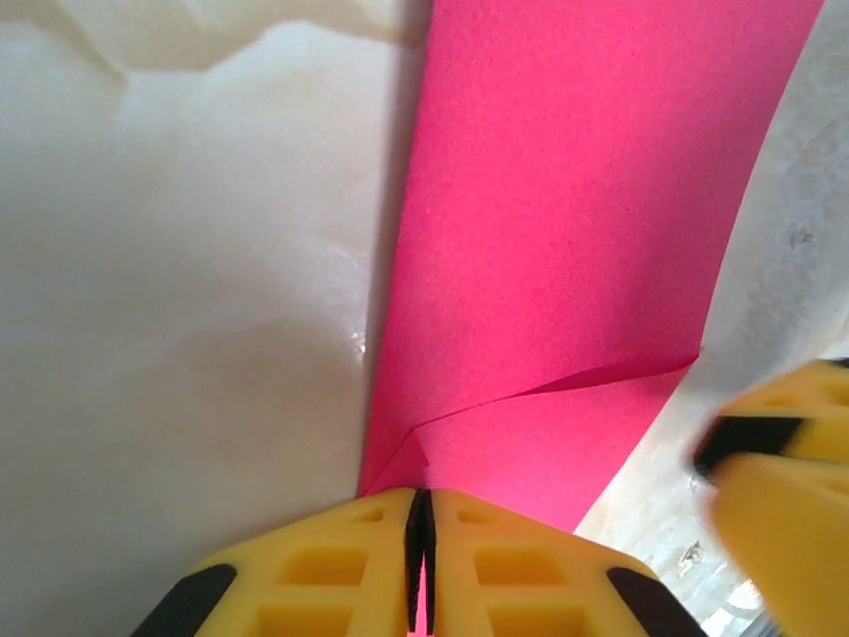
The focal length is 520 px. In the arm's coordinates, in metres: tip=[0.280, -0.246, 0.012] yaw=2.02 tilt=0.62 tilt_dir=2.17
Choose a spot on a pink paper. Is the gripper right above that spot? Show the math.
Pink paper: pixel (590, 132)
Spot straight below the gripper: (417, 510)
Offset right in the picture ≈ 0.034 m
Offset up in the picture ≈ 0.065 m
Picture right, in the arm's axes = (cos(yaw), sin(yaw)) = (cos(2.02), sin(2.02)) = (-0.434, 0.901)
Picture up, in the arm's axes = (-sin(yaw), cos(yaw)) = (-0.901, -0.434)
Move = offset right · picture right + offset up · picture up = 0.034 · (-0.434, 0.901) + 0.065 · (-0.901, -0.434) = (-0.073, 0.002) m
New position = tip + move = (0.280, -0.246) + (-0.073, 0.002) = (0.207, -0.244) m
Distance to move = √((-0.073)² + 0.002²) = 0.073 m
Lined up (within 0.02 m)? 0.073 ≥ 0.02, so no
